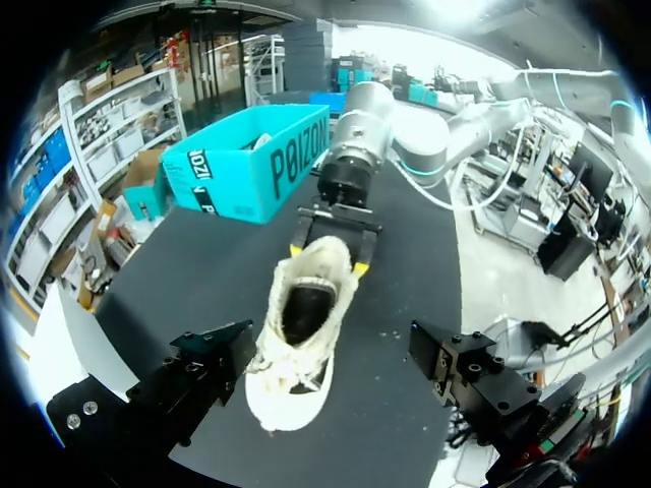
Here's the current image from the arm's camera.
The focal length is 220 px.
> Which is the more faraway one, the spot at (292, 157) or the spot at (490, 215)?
the spot at (490, 215)
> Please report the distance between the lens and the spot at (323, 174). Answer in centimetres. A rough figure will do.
approx. 27 cm
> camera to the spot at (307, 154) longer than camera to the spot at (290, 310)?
yes
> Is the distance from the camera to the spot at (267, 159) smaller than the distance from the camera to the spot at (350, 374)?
no
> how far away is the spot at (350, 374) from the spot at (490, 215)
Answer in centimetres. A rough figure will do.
approx. 199 cm
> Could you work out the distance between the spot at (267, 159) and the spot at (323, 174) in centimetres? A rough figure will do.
approx. 14 cm
